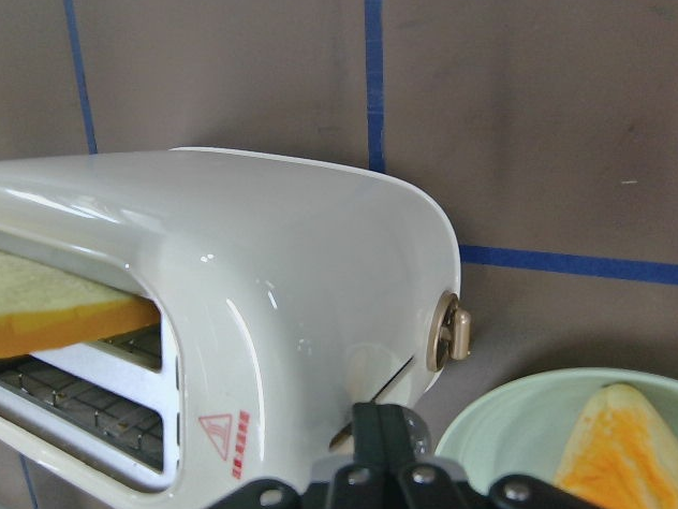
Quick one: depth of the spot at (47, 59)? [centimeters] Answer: 39.2 centimeters.
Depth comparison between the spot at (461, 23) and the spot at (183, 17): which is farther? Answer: The spot at (183, 17).
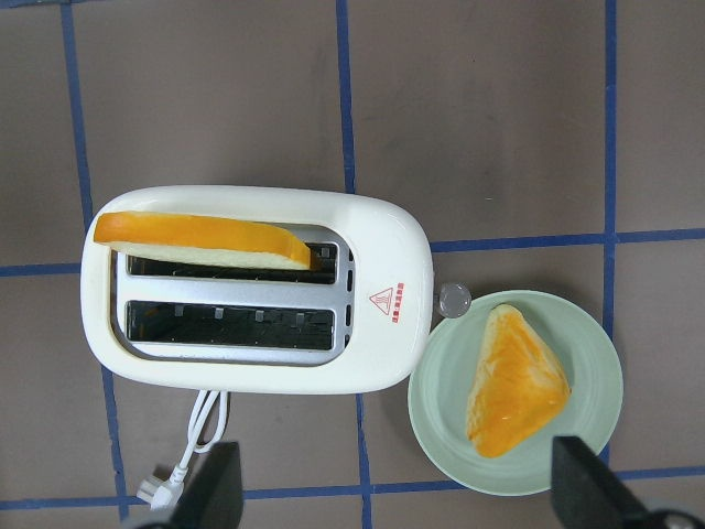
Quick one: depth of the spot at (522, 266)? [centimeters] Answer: 48.3 centimeters.
